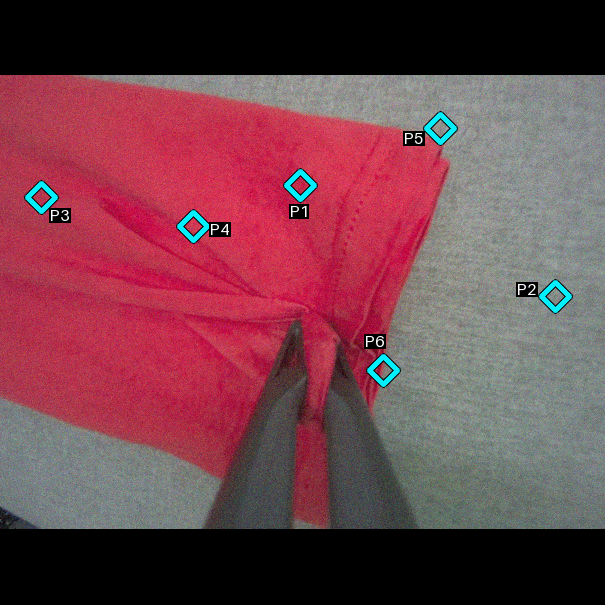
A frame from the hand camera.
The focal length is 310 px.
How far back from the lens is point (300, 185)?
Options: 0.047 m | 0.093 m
0.093 m
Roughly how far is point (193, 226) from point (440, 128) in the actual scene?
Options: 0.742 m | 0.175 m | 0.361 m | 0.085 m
0.085 m
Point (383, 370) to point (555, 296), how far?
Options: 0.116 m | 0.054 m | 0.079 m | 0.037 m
0.054 m
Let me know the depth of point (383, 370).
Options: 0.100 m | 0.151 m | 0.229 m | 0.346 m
0.100 m
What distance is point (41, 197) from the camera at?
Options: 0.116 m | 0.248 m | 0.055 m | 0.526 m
0.116 m
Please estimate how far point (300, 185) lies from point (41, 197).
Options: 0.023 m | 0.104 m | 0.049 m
0.104 m
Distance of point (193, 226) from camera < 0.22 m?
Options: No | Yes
Yes
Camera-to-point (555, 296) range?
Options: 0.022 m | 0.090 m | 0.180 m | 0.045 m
0.090 m
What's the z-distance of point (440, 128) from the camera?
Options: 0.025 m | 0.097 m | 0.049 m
0.097 m
